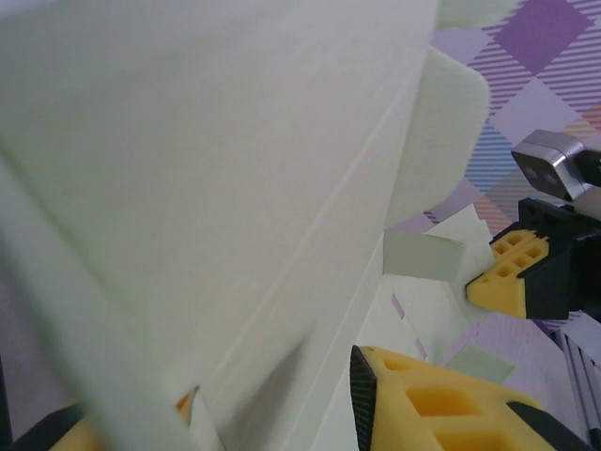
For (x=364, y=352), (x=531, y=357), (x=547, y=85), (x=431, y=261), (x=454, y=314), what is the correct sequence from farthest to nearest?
(x=547, y=85) > (x=531, y=357) > (x=454, y=314) > (x=431, y=261) > (x=364, y=352)

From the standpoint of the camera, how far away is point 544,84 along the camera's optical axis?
0.552 metres

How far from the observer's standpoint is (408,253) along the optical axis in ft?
0.725

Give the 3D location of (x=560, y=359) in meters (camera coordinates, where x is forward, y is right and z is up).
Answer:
(0.560, 0.407, -0.204)

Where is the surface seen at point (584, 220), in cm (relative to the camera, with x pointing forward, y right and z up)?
(26.2, 20.8, 0.5)

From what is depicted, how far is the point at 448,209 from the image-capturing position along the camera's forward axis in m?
0.673

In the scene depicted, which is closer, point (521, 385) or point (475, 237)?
point (475, 237)

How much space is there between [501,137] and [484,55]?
13.2cm

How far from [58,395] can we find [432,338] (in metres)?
0.234

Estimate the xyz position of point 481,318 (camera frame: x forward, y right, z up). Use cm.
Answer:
(28.1, 14.3, -7.0)

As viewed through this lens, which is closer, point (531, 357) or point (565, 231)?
point (565, 231)

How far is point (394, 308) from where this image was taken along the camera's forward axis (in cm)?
24.3

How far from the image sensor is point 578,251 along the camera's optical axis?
249 mm

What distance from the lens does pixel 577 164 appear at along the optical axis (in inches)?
9.01

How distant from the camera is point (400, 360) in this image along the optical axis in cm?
7.9

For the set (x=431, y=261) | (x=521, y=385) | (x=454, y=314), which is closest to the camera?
(x=431, y=261)

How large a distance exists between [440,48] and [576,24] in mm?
179

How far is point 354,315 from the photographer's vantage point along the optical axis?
0.204 m

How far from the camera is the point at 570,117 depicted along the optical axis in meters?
0.549

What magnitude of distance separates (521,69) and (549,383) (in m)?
0.457

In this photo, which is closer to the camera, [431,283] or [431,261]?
[431,261]

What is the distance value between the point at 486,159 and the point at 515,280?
17.18 inches

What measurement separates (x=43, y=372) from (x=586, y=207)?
13.24 inches
